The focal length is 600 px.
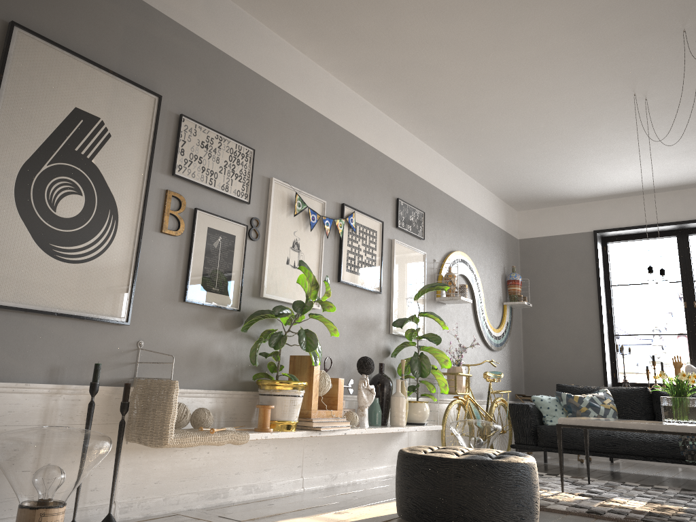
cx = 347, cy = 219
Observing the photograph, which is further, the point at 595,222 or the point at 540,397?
the point at 595,222

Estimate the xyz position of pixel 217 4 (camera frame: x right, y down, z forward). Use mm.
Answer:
(-817, -1345, 3754)

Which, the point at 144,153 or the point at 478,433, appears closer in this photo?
the point at 144,153

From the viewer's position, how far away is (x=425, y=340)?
5434mm

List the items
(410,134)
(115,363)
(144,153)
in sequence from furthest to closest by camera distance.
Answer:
(410,134) > (144,153) > (115,363)

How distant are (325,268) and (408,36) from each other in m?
1.73

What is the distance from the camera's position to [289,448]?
3.79 m

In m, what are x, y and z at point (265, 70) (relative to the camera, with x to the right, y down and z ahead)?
(-0.56, -1.01, 4.06)

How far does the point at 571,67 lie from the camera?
14.6ft

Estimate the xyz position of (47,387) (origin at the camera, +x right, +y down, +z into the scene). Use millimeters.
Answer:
(-1284, 718, 2574)

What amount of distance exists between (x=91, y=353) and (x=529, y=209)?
6215 millimetres

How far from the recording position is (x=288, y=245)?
4.00m

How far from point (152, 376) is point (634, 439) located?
4076 millimetres

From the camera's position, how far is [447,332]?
5.58 metres

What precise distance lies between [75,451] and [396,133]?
393cm

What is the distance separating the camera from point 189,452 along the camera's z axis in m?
3.17

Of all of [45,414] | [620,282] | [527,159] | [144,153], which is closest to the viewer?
[45,414]

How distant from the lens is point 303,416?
364cm

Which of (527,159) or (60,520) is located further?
(527,159)

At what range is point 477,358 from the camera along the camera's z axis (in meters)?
6.32

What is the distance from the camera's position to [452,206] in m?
6.27

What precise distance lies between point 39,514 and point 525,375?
6174mm

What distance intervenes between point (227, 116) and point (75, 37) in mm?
1012
